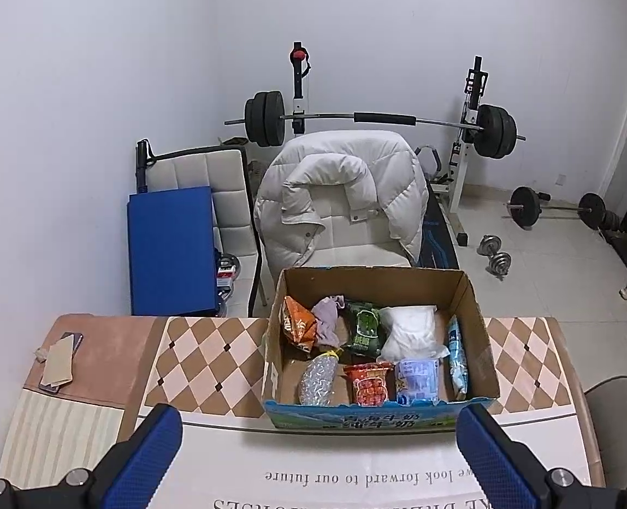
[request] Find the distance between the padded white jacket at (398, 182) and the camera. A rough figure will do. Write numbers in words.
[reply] forty-two inches
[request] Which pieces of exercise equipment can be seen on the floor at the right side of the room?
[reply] A barbell and dumbbells
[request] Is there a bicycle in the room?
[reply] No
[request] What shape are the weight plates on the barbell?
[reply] Round discs
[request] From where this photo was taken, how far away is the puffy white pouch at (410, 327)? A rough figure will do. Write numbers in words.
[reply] twenty-one inches
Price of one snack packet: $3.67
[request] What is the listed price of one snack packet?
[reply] $3.67
